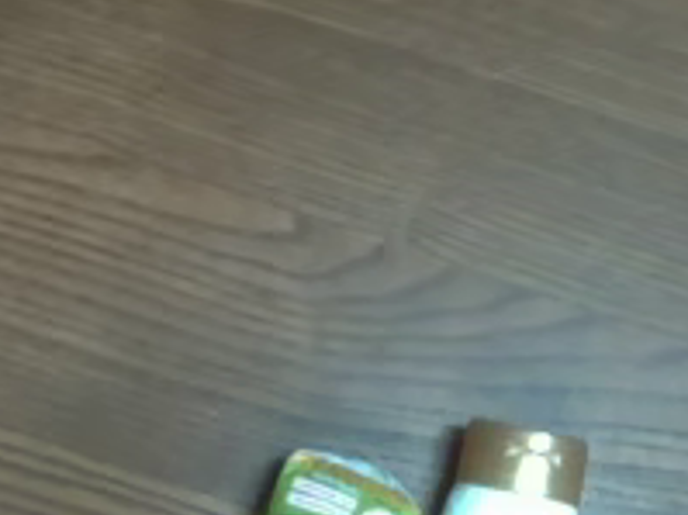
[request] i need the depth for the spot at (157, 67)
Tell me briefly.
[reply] 20 inches, roughly.
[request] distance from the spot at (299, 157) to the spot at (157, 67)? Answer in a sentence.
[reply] My estimate is 3 inches.
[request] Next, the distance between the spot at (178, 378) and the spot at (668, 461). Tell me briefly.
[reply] Just about 8 inches.
